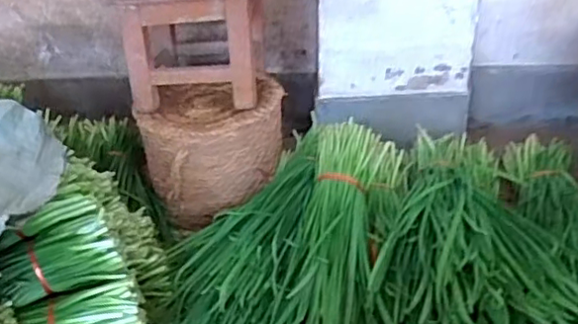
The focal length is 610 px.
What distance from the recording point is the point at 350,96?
1272mm

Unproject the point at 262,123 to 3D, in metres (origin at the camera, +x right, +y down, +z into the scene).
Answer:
(-0.050, -0.066, 1.086)

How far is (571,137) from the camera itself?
1.38m

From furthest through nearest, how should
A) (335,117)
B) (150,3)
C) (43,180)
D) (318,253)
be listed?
(335,117), (150,3), (318,253), (43,180)

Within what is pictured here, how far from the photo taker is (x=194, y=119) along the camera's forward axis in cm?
110.8

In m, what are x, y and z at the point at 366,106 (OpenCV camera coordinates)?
(0.150, -0.110, 1.286)

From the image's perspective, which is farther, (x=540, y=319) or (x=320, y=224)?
(x=320, y=224)

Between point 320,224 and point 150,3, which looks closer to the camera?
point 320,224

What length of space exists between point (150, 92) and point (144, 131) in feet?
0.24

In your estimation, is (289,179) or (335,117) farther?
(335,117)

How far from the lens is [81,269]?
2.654 ft

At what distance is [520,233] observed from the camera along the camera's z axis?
910 millimetres

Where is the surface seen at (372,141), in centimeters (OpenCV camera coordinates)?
(12.7, -3.0, 100.3)

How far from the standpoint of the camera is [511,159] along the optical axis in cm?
120.8

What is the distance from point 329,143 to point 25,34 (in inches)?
32.07

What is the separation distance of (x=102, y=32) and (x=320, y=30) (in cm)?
50.0

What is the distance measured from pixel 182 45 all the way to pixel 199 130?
274mm

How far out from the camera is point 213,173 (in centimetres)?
110.8

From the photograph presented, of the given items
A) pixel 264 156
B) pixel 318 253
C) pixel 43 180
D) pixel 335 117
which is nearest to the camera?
pixel 43 180

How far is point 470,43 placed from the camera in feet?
3.95

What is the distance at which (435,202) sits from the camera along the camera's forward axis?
0.94m

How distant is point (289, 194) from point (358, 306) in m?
0.23

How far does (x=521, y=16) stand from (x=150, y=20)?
2.345 ft
